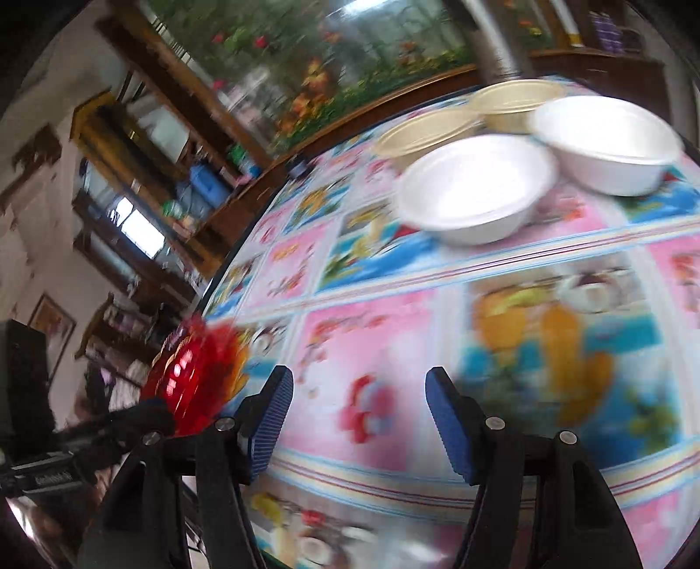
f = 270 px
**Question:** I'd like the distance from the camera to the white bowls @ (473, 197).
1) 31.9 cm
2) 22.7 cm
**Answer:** 2

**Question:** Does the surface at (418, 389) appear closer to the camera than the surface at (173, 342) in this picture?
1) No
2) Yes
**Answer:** 2

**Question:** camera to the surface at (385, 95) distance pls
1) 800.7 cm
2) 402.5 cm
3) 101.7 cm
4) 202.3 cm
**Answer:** 3

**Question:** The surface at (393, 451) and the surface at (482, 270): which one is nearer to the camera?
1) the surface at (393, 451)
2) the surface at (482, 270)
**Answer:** 1

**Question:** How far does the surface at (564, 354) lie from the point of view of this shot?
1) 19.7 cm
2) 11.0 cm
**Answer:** 2

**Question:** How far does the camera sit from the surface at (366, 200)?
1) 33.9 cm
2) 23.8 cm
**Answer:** 1

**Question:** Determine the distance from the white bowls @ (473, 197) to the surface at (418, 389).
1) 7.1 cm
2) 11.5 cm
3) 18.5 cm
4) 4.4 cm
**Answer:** 3

